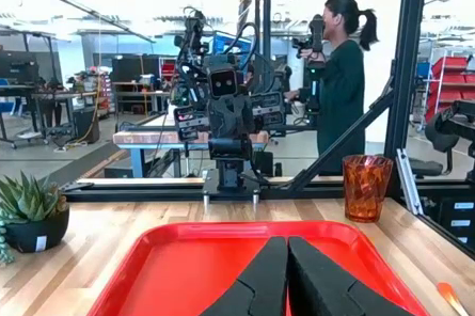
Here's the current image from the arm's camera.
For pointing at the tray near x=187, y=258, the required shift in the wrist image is down.
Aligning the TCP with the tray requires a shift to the left.
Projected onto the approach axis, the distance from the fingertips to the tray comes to 0.358 meters.
